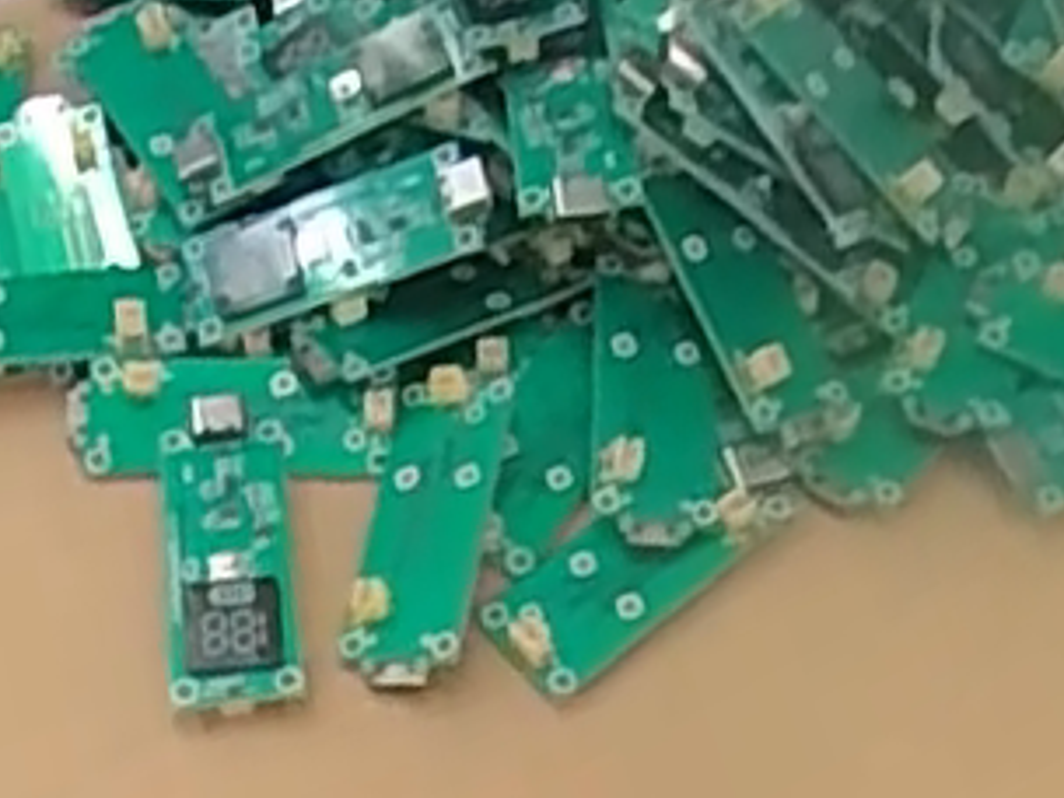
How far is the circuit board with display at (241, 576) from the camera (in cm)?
29.4
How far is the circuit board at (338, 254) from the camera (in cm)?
31.4
